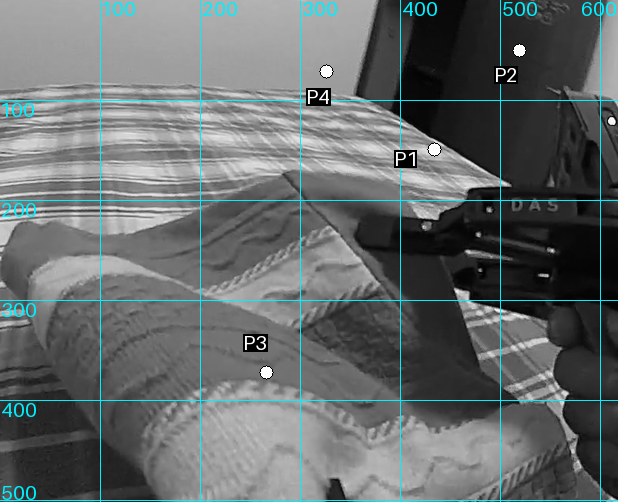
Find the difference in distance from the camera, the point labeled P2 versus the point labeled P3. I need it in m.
~2.30 m.

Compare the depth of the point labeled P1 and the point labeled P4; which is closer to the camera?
The point labeled P1.

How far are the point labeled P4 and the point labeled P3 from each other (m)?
~2.50 m.

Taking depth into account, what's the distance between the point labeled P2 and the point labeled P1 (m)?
~1.90 m.

